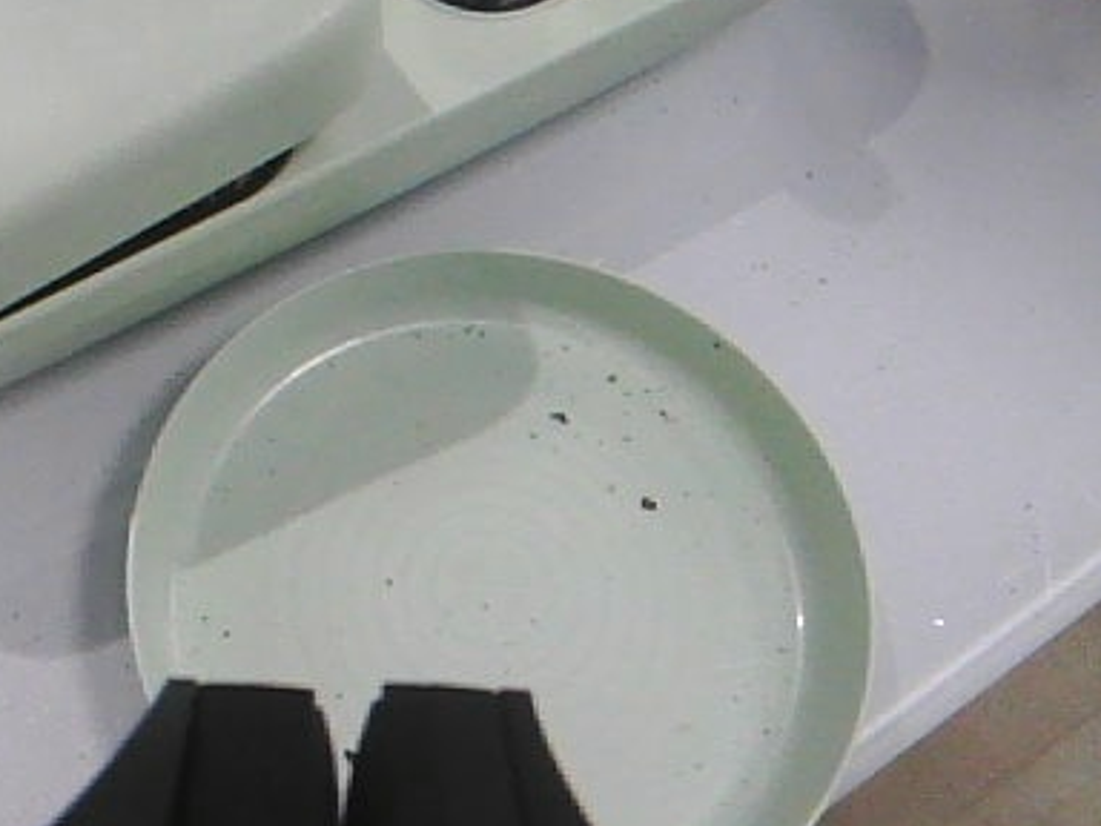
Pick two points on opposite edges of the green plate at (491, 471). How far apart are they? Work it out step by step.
Physical size ≈ 18.4 cm
Edges: (187, 391), (860, 705)
Apparent size = √((860 - 187)² + (705 - 391)²) = 743 px
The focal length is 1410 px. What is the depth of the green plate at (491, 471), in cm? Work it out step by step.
Distance = focal length × physical size / apparent size = 1410 × 18.4 / 743 = 34.9 cm
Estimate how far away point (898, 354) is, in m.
0.407
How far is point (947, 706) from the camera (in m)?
0.365
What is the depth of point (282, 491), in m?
0.370
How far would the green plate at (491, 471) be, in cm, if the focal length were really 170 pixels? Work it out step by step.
Distance = focal length × physical size / apparent size = 170 × 18.4 / 743 = 4.2 cm
